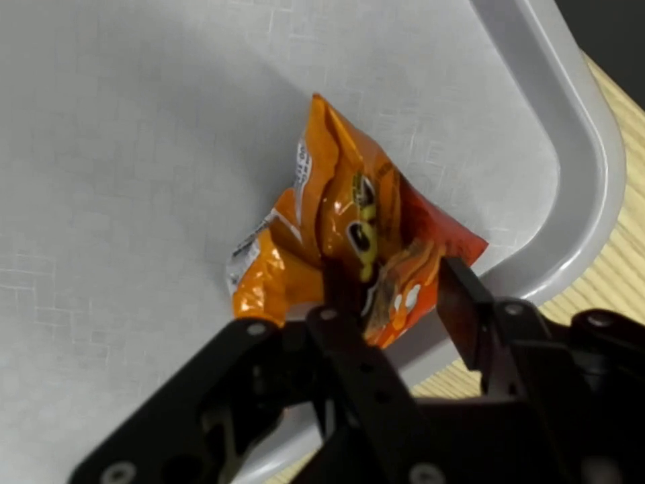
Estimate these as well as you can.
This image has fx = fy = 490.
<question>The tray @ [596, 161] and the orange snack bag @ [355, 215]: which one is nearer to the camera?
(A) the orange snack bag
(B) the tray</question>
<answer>(A)</answer>
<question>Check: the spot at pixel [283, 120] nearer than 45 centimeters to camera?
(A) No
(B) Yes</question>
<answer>(B)</answer>
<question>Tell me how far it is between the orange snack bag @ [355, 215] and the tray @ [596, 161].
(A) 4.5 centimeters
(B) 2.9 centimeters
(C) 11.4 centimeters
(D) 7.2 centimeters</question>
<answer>(C)</answer>
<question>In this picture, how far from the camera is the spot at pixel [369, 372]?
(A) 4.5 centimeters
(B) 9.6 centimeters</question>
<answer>(B)</answer>
